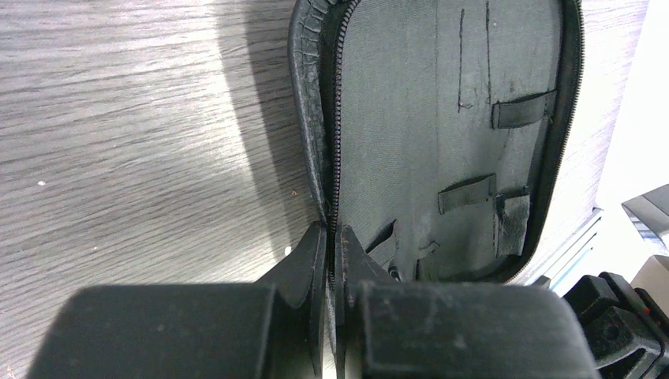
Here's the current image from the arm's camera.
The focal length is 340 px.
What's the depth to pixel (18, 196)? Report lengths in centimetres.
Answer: 9.6 centimetres from the camera.
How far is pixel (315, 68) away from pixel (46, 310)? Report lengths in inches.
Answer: Close to 4.7 inches.
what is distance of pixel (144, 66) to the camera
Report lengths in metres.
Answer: Looks like 0.106 metres.
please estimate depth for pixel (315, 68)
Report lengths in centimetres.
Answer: The camera is 12.1 centimetres from pixel (315, 68).
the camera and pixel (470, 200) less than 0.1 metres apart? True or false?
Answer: False
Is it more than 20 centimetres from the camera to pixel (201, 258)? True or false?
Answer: False
